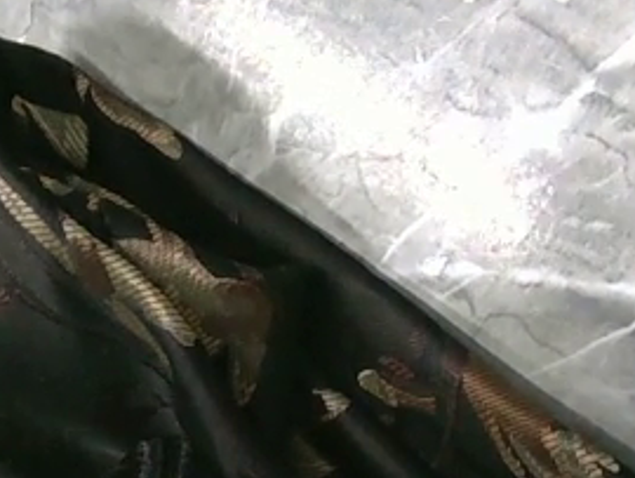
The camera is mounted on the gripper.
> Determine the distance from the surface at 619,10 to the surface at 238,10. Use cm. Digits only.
5.2
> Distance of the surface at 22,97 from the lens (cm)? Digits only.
13.6
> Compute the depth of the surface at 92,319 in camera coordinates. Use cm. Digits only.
12.6
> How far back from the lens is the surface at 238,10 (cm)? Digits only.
13.6
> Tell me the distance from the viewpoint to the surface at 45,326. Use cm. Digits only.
12.8
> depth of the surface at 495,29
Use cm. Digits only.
11.7
